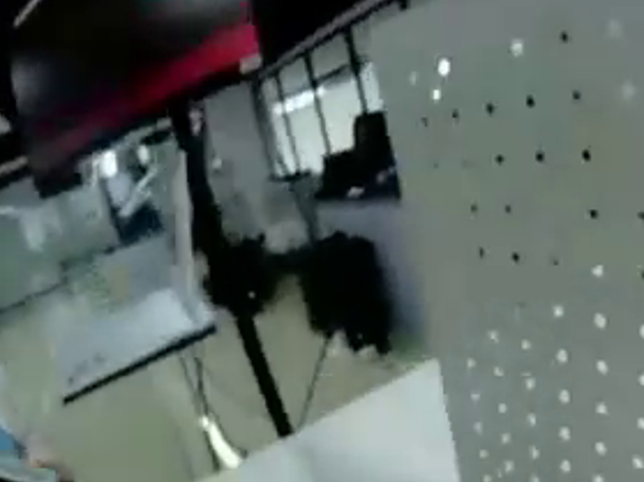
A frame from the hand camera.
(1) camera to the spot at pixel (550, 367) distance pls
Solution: 0.24 metres
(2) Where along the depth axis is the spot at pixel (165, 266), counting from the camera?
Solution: 4.13 metres
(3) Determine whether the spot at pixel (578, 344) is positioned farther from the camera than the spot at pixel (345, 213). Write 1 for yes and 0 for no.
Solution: 0
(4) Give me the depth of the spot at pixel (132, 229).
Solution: 4.47 metres
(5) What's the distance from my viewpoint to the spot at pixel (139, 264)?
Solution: 4.06 metres
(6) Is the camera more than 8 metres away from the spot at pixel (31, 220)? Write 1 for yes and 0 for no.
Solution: 0
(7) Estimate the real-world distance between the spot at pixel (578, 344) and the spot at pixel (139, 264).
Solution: 4.21 metres
